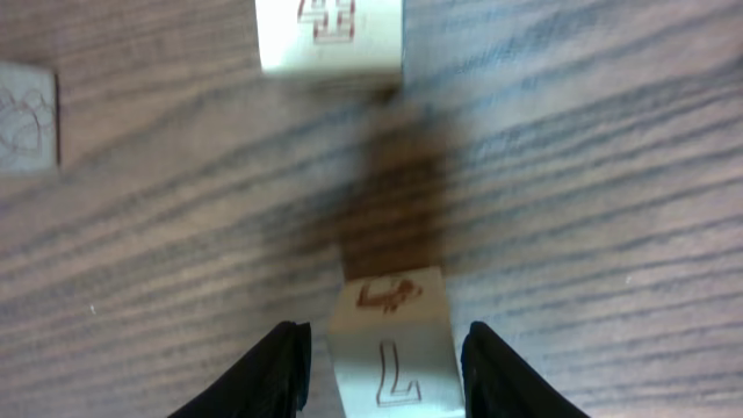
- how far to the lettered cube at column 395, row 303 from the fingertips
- The lettered cube at column 395, row 303 lies roughly 1.2 cm from the fingertips.
